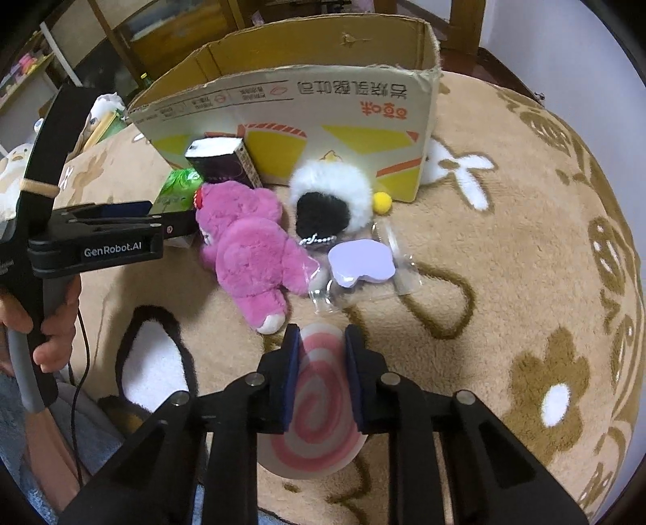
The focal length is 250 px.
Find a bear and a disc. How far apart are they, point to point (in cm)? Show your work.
Bear: pixel (250, 250), depth ≈ 14.5 cm
Disc: pixel (318, 404), depth ≈ 8.9 cm
Difference in the image plane ≈ 7.7 cm
Depth difference = 14.5 − 8.9 = 5.6 cm
Distance = √(difference in the image plane² + depth difference²) = √(7.7² + 5.6²) = 9.5 cm
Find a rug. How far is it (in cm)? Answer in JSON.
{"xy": [504, 250], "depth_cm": 15.4}
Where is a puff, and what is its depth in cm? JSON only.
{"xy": [331, 194], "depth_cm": 15.5}
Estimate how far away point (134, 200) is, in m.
0.242
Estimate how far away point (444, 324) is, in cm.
14.6
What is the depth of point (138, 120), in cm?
14.1
